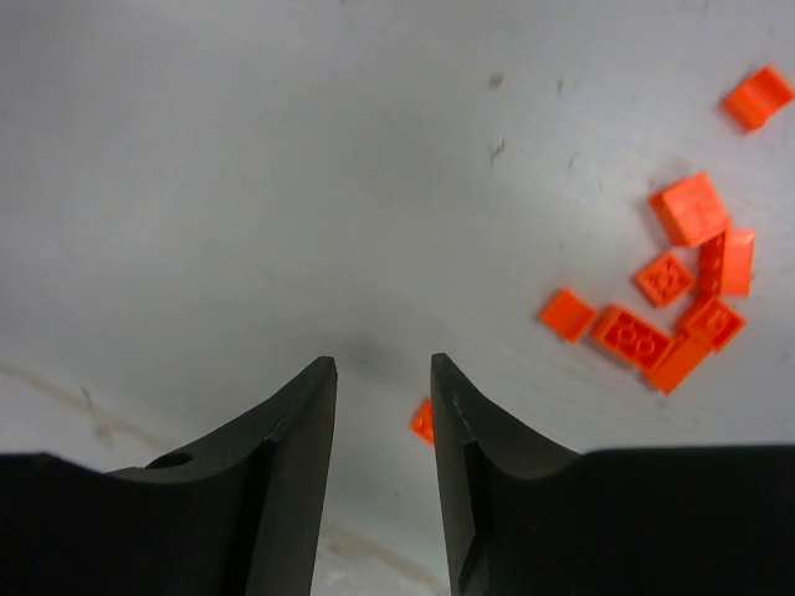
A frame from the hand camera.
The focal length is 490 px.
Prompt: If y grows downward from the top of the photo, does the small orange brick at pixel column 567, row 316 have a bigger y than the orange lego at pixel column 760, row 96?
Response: yes

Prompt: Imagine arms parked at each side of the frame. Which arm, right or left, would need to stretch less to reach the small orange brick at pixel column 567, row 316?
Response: right

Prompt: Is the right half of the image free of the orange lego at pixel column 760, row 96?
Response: no

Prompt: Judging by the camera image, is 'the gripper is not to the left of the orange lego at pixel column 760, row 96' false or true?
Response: false

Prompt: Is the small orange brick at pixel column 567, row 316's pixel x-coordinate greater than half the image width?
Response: yes

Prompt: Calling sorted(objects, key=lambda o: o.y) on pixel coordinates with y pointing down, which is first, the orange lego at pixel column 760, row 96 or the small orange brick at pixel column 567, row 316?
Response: the orange lego

